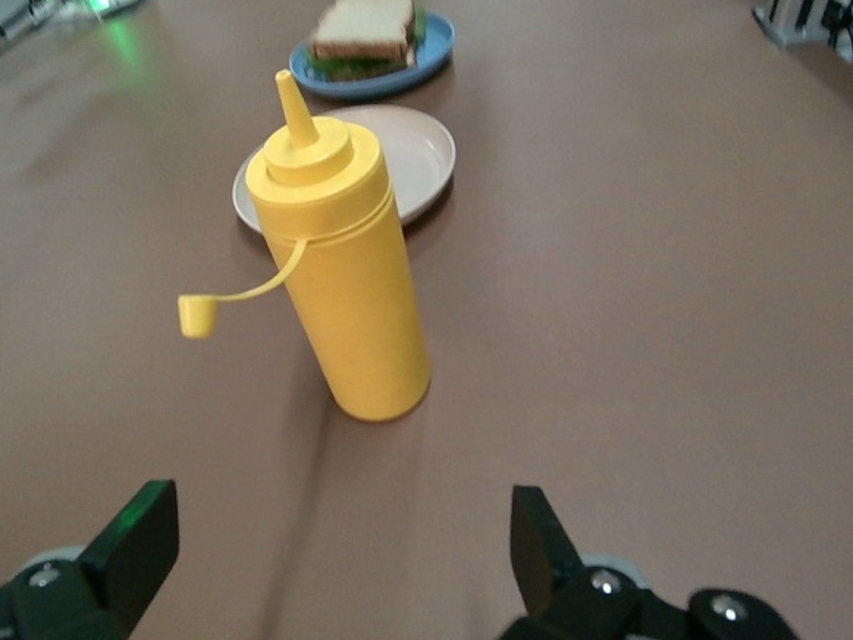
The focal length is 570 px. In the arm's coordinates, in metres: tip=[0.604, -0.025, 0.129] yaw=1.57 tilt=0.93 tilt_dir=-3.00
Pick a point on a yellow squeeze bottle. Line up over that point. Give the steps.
Yellow squeeze bottle: pixel (319, 185)
Spot straight below the gripper: (418, 628)
Offset right in the picture ≈ -0.009 m
Offset up in the picture ≈ 0.116 m
Picture right, in the arm's axes = (cos(yaw), sin(yaw)) = (cos(1.57), sin(1.57)) = (0.001, 1.000)
Picture up, in the arm's axes = (-sin(yaw), cos(yaw)) = (-1.000, 0.001)
Move = offset right × picture right + offset up × picture up = -0.009 × (0.001, 1.000) + 0.116 × (-1.000, 0.001) = (-0.116, -0.009) m
New position = tip + move = (0.604, -0.025) + (-0.116, -0.009) = (0.488, -0.034) m
Length of the move = √((-0.116)² + (-0.009)²) = 0.116 m
Lined up to begin with (within 0.02 m)? 0.116 ≥ 0.02, so no
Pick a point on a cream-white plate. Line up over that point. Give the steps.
Cream-white plate: pixel (417, 141)
Spot straight below the gripper: (418, 628)
Offset right in the picture ≈ 0.025 m
Offset up in the picture ≈ 0.397 m
Picture right, in the arm's axes = (cos(yaw), sin(yaw)) = (cos(1.57), sin(1.57)) = (0.001, 1.000)
Picture up, in the arm's axes = (-sin(yaw), cos(yaw)) = (-1.000, 0.001)
Move = offset right × picture right + offset up × picture up = 0.025 × (0.001, 1.000) + 0.397 × (-1.000, 0.001) = (-0.397, 0.025) m
New position = tip + move = (0.604, -0.025) + (-0.397, 0.025) = (0.207, 0.000) m
Length of the move = √((-0.397)² + 0.025²) = 0.398 m
Lined up to begin with (within 0.02 m)? 0.398 ≥ 0.02, so no
